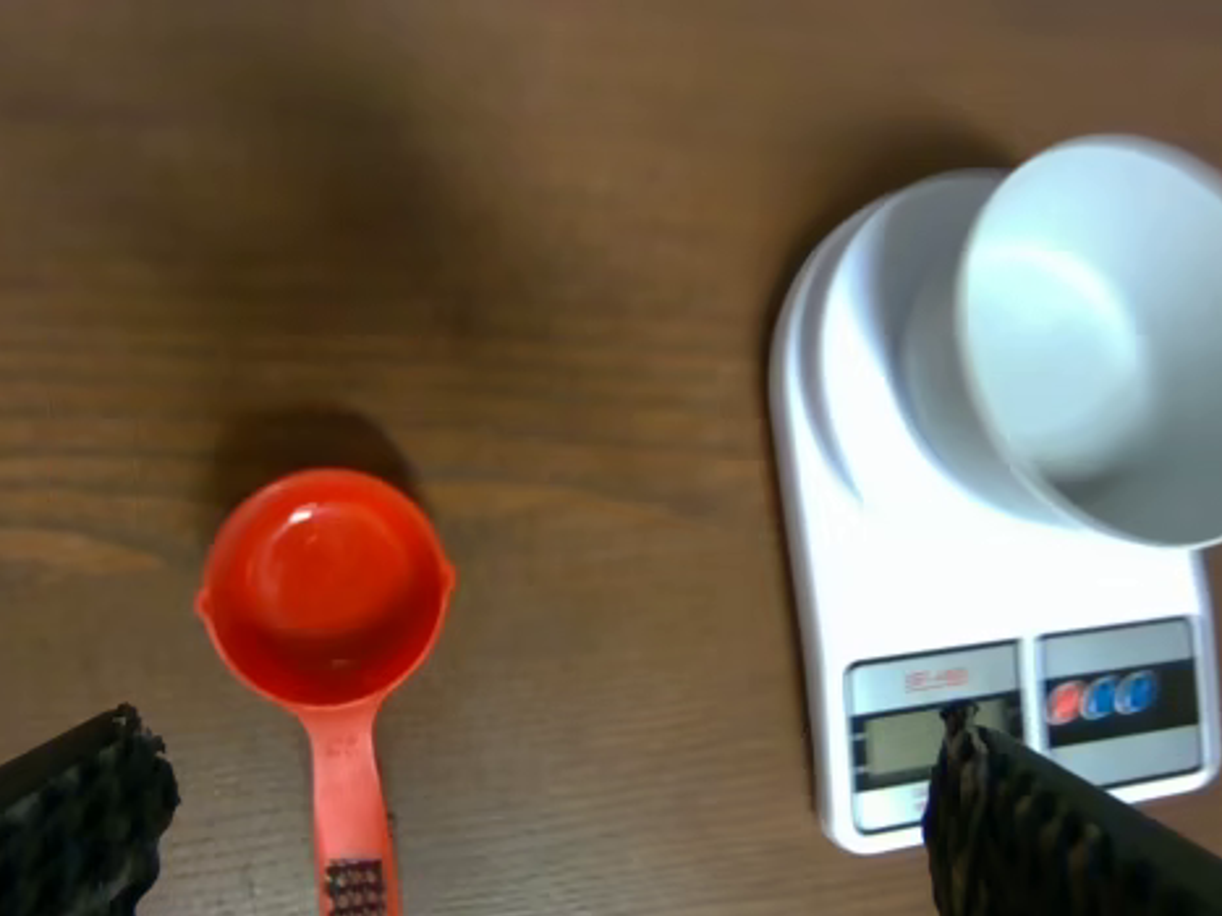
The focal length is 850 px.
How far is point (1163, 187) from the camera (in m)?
0.251
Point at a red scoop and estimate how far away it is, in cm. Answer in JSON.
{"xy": [328, 590], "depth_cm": 24.7}
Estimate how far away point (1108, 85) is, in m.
0.361
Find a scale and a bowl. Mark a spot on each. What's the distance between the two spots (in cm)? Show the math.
Scale: at (864, 789), depth ≈ 26.6 cm
Bowl: at (1131, 344), depth ≈ 28.5 cm
Gap across the image ≈ 17.3 cm
Depth gap = 28.5 - 26.6 = 1.9 cm
Distance = sqrt(gap across the image^2 + depth gap^2) = sqrt(17.3^2 + 1.9^2) = 17.4 cm
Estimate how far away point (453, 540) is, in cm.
26.8
